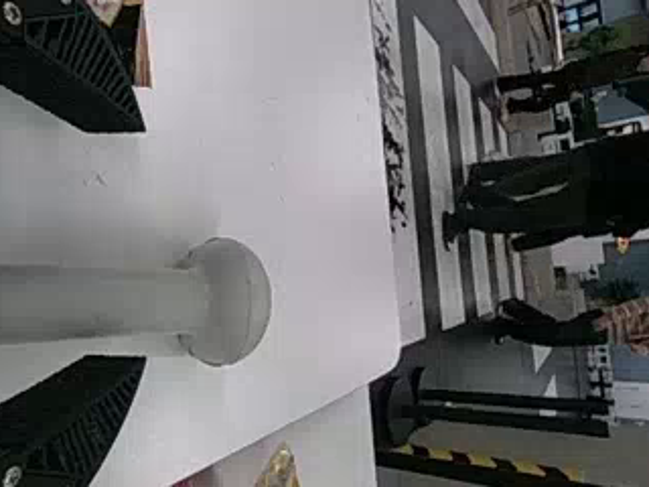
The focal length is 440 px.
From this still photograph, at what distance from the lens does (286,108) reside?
1.279 feet

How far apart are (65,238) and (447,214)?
3274 mm

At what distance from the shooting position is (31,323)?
0.538ft

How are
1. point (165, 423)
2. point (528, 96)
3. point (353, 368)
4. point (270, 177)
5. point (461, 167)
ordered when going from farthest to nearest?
point (528, 96)
point (461, 167)
point (353, 368)
point (270, 177)
point (165, 423)

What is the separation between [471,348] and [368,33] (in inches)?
132.46

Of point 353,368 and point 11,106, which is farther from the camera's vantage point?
point 353,368

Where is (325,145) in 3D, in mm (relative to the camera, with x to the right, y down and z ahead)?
(0, -98, 437)

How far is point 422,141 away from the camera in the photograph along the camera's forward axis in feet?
9.99

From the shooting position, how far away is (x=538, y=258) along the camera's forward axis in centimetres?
659.5

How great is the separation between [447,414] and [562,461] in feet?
1.75

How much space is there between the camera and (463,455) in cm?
206.0

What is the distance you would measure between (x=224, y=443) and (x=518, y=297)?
572.3 centimetres

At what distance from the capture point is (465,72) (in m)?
4.37

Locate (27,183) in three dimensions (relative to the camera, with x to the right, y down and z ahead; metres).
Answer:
(-0.141, -0.028, 0.200)

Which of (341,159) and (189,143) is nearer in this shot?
(189,143)

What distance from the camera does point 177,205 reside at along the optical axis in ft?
0.90

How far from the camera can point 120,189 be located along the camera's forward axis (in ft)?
0.79
